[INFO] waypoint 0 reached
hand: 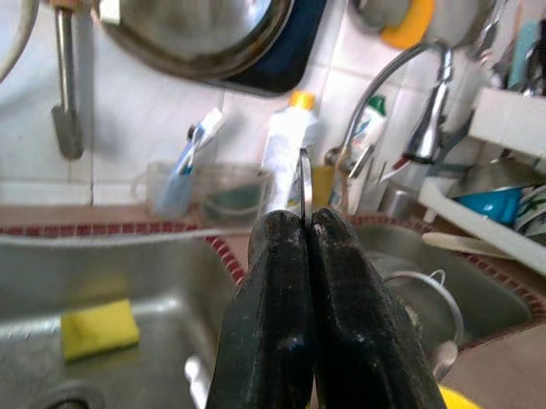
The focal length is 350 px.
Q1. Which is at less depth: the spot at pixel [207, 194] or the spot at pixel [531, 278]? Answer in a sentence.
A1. Out of the spot at pixel [207, 194] and the spot at pixel [531, 278], closest to the camera is the spot at pixel [207, 194].

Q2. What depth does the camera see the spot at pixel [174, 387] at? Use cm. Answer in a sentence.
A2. In this image, the depth of the spot at pixel [174, 387] is roughly 45.5 centimetres.

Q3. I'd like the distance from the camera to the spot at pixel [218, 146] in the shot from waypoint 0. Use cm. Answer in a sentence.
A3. The range from the camera to the spot at pixel [218, 146] in the shot from waypoint 0 is 59.6 centimetres.

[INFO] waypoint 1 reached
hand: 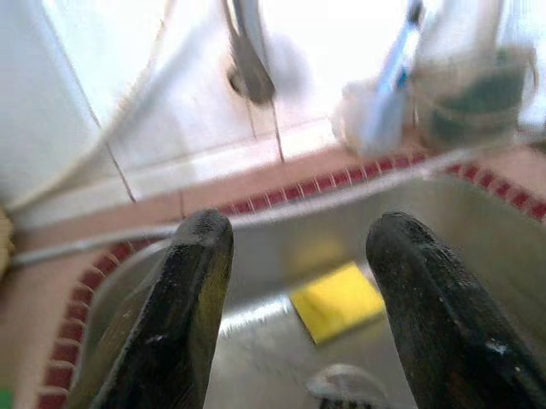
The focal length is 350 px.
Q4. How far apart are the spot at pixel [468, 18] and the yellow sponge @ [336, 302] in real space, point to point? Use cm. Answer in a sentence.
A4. The actual distance between the spot at pixel [468, 18] and the yellow sponge @ [336, 302] is close to 38.0 centimetres.

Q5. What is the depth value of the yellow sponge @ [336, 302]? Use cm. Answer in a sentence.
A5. Seen from the camera, the yellow sponge @ [336, 302] lies at a depth of 40.1 centimetres.

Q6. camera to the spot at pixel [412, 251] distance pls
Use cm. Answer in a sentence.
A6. In this image, the depth of the spot at pixel [412, 251] is roughly 7.6 centimetres.

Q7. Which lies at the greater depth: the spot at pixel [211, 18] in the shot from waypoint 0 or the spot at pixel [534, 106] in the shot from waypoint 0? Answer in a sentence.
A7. Between the spot at pixel [211, 18] in the shot from waypoint 0 and the spot at pixel [534, 106] in the shot from waypoint 0, the object deeper in the scene is the spot at pixel [534, 106] in the shot from waypoint 0.

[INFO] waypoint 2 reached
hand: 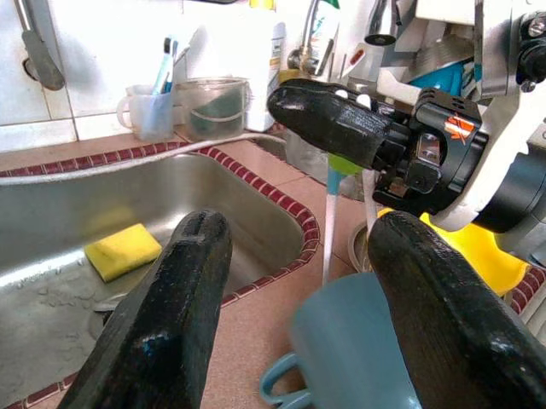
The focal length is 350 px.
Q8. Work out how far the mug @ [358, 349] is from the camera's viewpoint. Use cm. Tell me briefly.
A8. Measured from the camera, the mug @ [358, 349] is 17.9 centimetres away.

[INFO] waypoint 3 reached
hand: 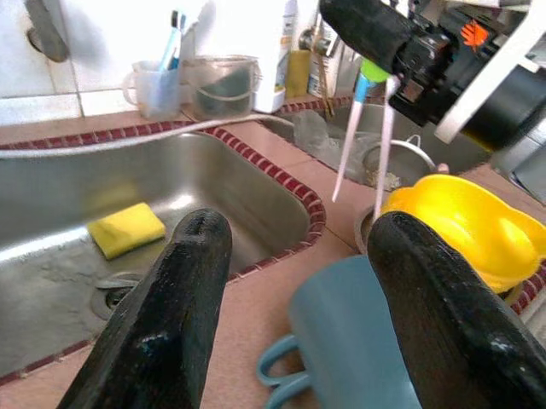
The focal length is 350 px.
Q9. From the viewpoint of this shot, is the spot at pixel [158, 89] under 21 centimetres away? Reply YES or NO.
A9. NO

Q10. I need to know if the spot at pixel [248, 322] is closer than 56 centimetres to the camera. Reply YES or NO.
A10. YES

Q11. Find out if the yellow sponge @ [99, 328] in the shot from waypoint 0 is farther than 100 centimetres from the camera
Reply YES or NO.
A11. NO

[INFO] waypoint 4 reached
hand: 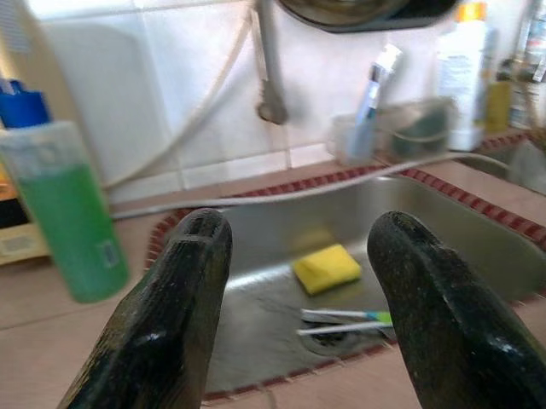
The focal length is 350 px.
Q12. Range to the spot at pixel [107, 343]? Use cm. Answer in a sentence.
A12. The depth at the spot at pixel [107, 343] is 5.9 centimetres.

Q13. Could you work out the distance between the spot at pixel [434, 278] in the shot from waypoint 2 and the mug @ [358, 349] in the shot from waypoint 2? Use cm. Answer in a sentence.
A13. Measured point to point, the spot at pixel [434, 278] in the shot from waypoint 2 and the mug @ [358, 349] in the shot from waypoint 2 are 12.6 centimetres apart.

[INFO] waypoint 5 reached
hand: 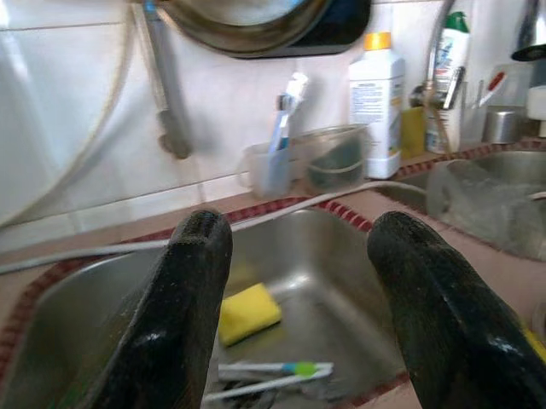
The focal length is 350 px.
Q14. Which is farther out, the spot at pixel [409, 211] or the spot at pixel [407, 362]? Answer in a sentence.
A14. Looking at the spot at pixel [409, 211] and the spot at pixel [407, 362], the one further back is the spot at pixel [409, 211].

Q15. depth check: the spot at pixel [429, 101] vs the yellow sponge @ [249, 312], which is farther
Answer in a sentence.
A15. Comparing how far the spot at pixel [429, 101] and the yellow sponge @ [249, 312] are from the camera, the farther is the spot at pixel [429, 101].

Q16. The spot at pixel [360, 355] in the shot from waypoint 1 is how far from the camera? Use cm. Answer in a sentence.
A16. The spot at pixel [360, 355] in the shot from waypoint 1 has a depth from the camera of 37.0 centimetres.

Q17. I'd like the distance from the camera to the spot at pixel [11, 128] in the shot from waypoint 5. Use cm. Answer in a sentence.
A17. Seen from the camera, the spot at pixel [11, 128] in the shot from waypoint 5 lies at a depth of 43.2 centimetres.

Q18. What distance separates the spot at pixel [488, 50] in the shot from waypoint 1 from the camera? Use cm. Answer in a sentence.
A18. From the lens, the spot at pixel [488, 50] in the shot from waypoint 1 is about 39.5 centimetres away.

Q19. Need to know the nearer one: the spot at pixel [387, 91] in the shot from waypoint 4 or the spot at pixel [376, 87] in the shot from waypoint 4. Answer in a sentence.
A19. Weighing the spot at pixel [387, 91] in the shot from waypoint 4 against the spot at pixel [376, 87] in the shot from waypoint 4 for camera distance, the nearer is the spot at pixel [376, 87] in the shot from waypoint 4.

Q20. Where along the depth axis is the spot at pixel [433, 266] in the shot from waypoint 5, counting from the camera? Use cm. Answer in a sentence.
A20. The camera sees the spot at pixel [433, 266] in the shot from waypoint 5 at a depth of 7.1 centimetres.

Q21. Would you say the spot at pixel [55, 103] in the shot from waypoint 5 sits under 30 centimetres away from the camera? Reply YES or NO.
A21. NO

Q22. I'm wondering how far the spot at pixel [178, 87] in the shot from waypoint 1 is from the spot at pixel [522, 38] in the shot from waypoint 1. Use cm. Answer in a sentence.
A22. A straight line from the spot at pixel [522, 38] in the shot from waypoint 1 to the spot at pixel [178, 87] in the shot from waypoint 1 would be 37.6 centimetres long.

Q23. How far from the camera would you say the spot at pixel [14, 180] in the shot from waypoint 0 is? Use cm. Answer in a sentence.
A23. The spot at pixel [14, 180] in the shot from waypoint 0 appears at a camera distance of 47.6 centimetres.

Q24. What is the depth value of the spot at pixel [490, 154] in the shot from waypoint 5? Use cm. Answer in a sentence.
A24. The spot at pixel [490, 154] in the shot from waypoint 5 lies at roughly 68.1 centimetres from the camera.

